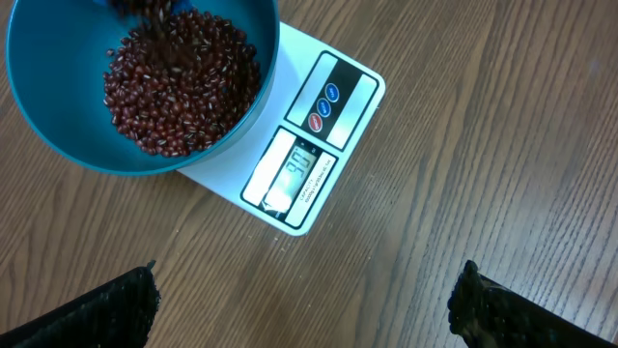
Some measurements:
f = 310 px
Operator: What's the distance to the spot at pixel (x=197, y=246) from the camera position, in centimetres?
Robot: around 27.1 centimetres
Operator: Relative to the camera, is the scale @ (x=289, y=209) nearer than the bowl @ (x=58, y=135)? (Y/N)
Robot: N
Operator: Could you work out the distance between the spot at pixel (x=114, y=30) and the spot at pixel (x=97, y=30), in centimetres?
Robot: around 1.3 centimetres
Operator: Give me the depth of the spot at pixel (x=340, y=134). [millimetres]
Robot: around 259 millimetres
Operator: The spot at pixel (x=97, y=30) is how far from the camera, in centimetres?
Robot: around 23.3 centimetres
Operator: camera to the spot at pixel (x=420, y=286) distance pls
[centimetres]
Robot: around 25.9 centimetres
